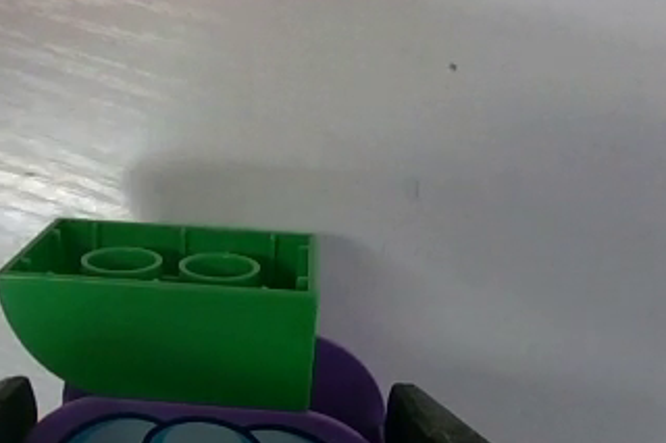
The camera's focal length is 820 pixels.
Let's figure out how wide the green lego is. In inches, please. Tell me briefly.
Maybe 1.7 inches.
